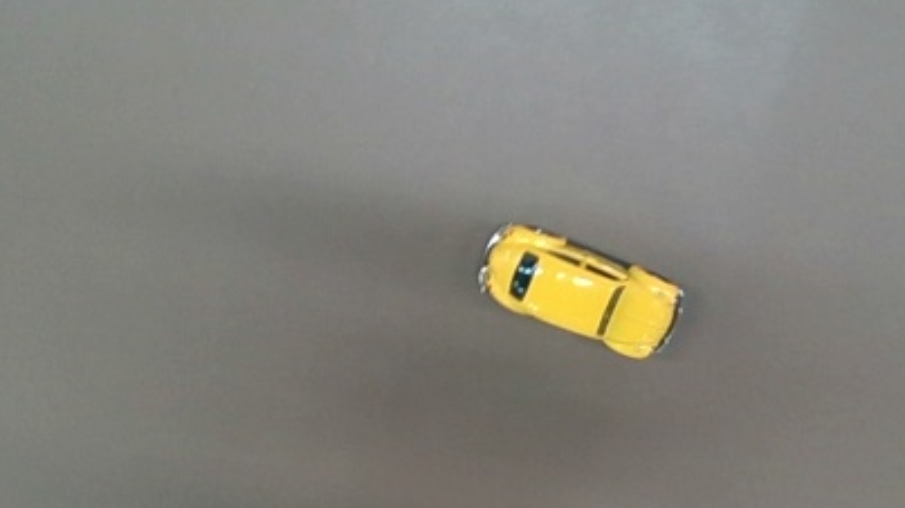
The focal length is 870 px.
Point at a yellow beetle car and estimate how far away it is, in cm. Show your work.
Pixel: (544, 275)
Endpoints: (483, 252), (673, 327)
Span in pixels = √((673 − 483)² + (327 − 252)²) = 204 px
Real span ≈ 11.3 cm
Depth = focal length × real span ÷ span in pixels = 870 × 11.3 ÷ 204 = 48.2 cm
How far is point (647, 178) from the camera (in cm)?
47.9
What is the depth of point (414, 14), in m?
0.461
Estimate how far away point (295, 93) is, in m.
0.472
